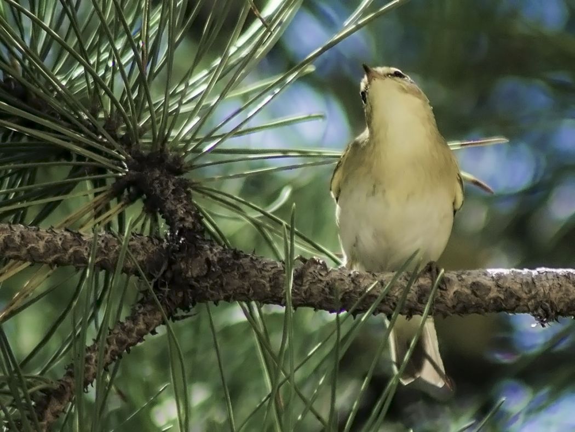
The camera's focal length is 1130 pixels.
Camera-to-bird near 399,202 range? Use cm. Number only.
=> 38.1
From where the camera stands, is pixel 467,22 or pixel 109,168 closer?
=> pixel 109,168
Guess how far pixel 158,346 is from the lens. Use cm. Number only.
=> 33.7
